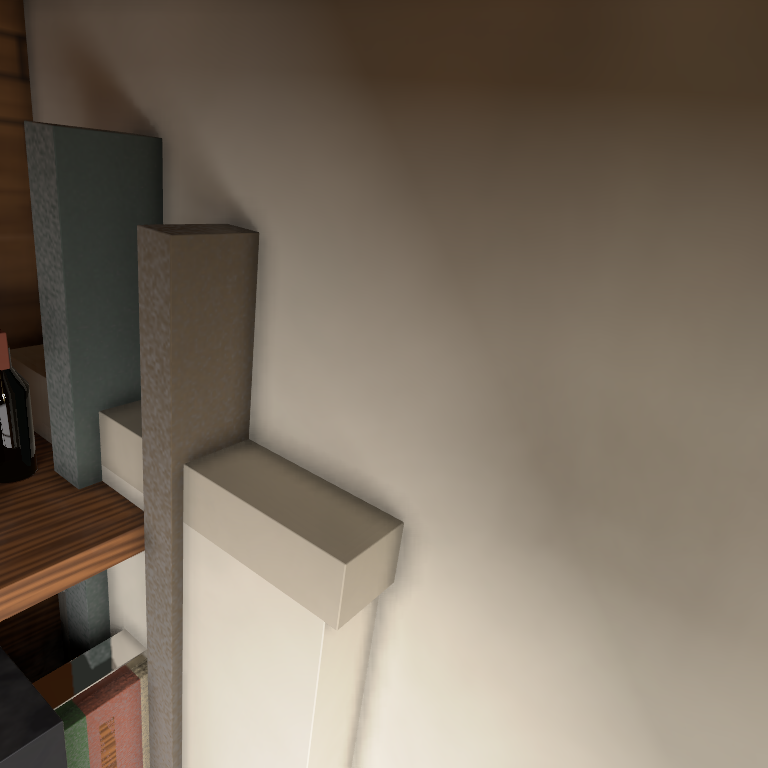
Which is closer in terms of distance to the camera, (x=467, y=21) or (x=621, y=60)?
(x=621, y=60)

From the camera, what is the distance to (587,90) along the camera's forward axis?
1.697ft

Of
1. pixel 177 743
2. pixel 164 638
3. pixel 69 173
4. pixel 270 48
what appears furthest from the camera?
pixel 177 743

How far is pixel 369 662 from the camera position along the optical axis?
86.5 cm

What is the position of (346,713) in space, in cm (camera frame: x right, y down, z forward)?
(-5.6, 48.8, 86.2)

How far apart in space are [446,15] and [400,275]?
263mm

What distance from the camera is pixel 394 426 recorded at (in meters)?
0.735

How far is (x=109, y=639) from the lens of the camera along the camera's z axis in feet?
3.399

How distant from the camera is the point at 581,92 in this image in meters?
0.520

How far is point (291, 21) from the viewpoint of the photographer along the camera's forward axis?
68.9cm

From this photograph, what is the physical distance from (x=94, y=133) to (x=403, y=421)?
0.577 metres

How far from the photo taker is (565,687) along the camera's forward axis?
672 mm

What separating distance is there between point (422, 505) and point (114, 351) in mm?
552

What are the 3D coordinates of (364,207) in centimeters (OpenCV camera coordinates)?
(-2.3, -20.9, 68.7)

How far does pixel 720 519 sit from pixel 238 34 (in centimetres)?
78.2

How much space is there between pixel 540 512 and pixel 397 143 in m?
0.436

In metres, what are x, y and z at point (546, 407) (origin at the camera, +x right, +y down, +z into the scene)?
(0.170, 0.025, 0.608)

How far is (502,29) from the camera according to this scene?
548 millimetres

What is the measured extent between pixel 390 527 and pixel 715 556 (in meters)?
0.365

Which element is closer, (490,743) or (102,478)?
(490,743)

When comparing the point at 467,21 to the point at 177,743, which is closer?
the point at 467,21

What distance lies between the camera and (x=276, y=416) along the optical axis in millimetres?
864

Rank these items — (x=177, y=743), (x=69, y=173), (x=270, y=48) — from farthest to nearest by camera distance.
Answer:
(x=177, y=743) > (x=69, y=173) > (x=270, y=48)
